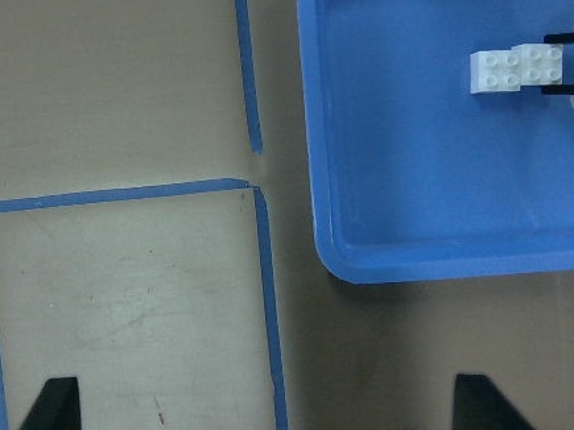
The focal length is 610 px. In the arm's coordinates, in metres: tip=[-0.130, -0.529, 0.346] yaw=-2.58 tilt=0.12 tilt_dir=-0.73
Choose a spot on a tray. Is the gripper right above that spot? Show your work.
Tray: at (440, 181)
Where the gripper would land: (255, 233)
Gap right in the image ≈ 0.153 m
Gap up in the image ≈ 0.040 m
Image right, in the arm's axes = (cos(yaw), sin(yaw)) = (cos(-2.58), sin(-2.58)) = (-0.846, -0.533)
Image up, in the arm's axes = (-sin(yaw), cos(yaw)) = (0.533, -0.846)
Move = gap right × image right + gap up × image up = 0.153 × (-0.846, -0.533) + 0.040 × (0.533, -0.846) = (-0.108, -0.115) m
Target = tip + move = (-0.130, -0.529) + (-0.108, -0.115) = (-0.238, -0.644) m
Length of the move = √((-0.108)² + (-0.115)²) = 0.158 m
Lined up (within 0.02 m)? 0.158 ≥ 0.02, so no
